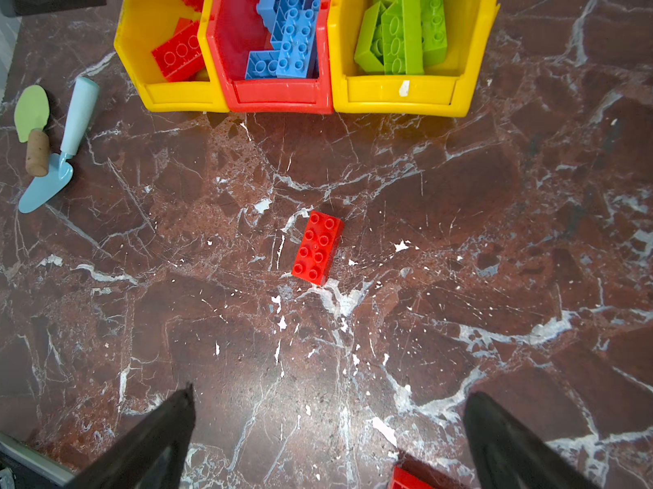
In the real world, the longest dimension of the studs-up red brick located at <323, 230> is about 6.2 cm.
